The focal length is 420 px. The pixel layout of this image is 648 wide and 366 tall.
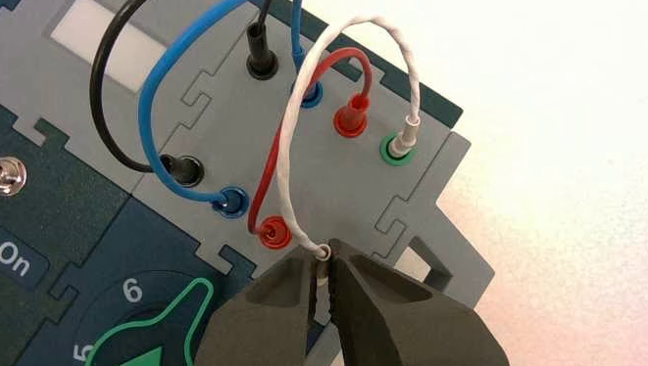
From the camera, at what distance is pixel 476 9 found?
28.1cm

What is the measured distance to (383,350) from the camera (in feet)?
0.26

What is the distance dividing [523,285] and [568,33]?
0.17 metres

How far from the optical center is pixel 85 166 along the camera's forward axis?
0.562 ft

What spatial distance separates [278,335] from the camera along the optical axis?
0.246 feet

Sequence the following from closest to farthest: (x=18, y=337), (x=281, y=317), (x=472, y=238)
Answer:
(x=281, y=317)
(x=18, y=337)
(x=472, y=238)

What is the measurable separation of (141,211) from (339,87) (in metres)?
0.10

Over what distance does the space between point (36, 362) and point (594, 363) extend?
30.1 centimetres

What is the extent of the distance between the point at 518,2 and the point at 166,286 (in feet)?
0.91

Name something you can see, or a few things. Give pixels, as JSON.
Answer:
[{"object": "white wire", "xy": [284, 149]}]

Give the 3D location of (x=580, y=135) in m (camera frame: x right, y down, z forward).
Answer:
(0.163, -0.030, 0.276)

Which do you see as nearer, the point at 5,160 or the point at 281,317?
the point at 281,317

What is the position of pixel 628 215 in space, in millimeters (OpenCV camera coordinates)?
(189, 21, 272)

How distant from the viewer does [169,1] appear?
18.1 centimetres

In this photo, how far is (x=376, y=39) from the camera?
0.27 meters

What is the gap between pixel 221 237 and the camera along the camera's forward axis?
172 mm

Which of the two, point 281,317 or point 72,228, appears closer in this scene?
point 281,317

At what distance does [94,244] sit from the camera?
16.8cm
